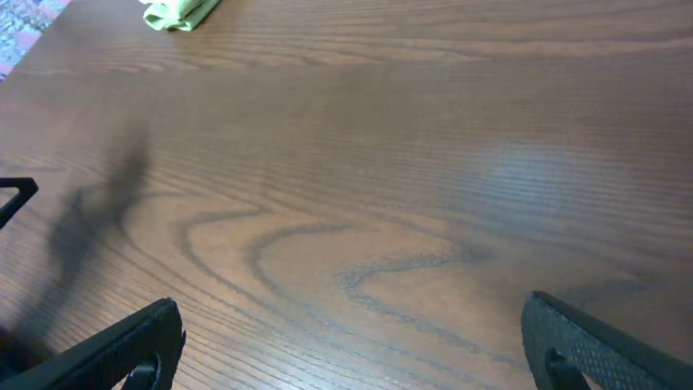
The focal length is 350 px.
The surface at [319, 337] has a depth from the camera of 257 mm.
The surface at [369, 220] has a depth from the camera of 285 mm.
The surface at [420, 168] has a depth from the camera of 290 mm.
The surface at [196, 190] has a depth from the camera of 371 mm.
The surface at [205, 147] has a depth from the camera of 397 mm.
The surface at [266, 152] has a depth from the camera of 359 mm.
